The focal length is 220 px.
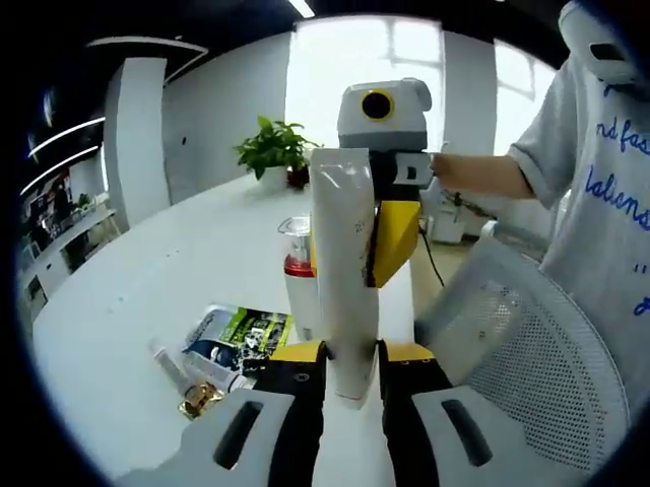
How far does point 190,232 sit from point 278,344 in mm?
545

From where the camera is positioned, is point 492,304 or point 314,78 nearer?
point 492,304

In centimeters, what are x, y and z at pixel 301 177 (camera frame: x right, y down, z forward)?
(-21.6, -35.3, 98.7)

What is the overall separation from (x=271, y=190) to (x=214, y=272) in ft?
2.065

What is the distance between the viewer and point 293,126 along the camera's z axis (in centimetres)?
93.3

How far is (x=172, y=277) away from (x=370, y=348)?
1.558 ft

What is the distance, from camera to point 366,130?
156 mm

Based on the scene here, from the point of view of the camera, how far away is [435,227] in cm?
214.0

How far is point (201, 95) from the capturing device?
1.798m

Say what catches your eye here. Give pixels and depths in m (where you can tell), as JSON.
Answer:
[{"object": "white skincare tube", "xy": [343, 264], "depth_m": 0.086}, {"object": "red band", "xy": [297, 266]}, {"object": "white table", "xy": [152, 294]}, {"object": "white mesh chair", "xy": [518, 345]}, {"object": "printed sachet", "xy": [242, 333], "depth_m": 0.264}, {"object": "small gold-capped tube", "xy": [181, 367], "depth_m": 0.174}]

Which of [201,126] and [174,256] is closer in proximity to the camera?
[174,256]

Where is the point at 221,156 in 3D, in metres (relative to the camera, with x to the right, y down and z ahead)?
(-1.564, -1.176, 2.206)

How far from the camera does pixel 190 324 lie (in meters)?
0.265

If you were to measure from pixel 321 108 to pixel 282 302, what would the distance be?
2297 mm

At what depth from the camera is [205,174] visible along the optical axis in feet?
7.606

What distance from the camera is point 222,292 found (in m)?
0.342

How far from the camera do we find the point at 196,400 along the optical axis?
0.519 feet

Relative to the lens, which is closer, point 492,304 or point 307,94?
point 492,304
